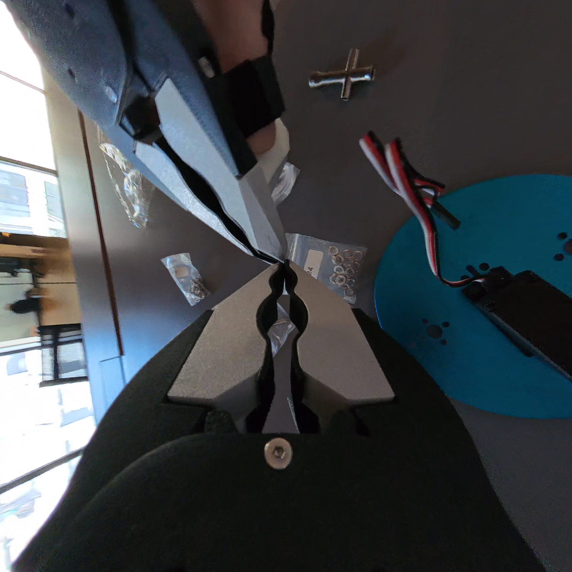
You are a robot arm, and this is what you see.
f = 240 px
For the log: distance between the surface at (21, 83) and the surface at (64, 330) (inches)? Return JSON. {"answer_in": 148.3}
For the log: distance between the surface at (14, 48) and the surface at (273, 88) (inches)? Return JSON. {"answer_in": 216.9}
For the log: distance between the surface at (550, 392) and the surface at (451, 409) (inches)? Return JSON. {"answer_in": 3.8}
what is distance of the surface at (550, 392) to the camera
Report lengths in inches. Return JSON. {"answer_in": 4.4}
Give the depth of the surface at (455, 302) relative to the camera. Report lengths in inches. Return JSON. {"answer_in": 5.3}
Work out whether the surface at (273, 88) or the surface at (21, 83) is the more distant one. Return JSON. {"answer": "surface at (21, 83)"}
